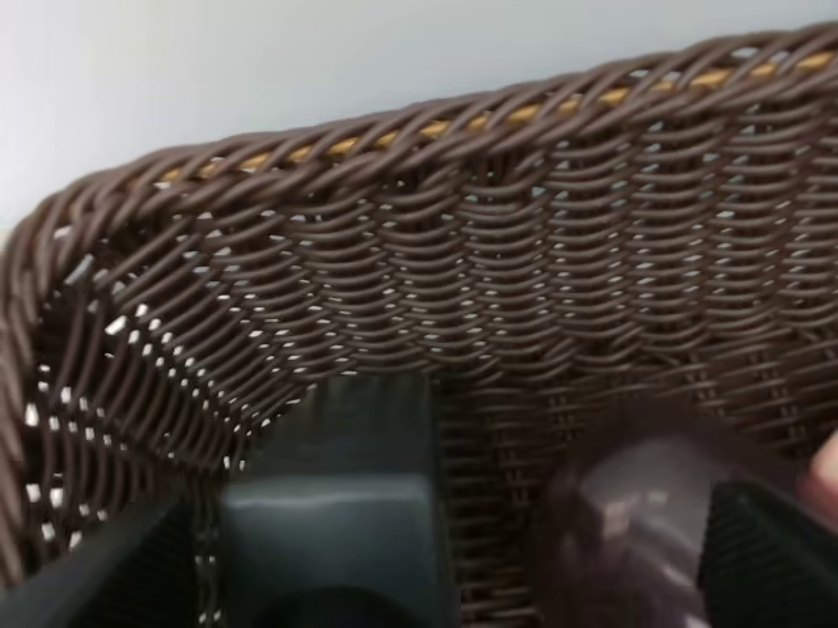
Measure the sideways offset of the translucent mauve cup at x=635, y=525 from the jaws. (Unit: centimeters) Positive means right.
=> 4.1
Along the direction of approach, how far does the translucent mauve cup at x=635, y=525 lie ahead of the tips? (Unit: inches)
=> 1.4
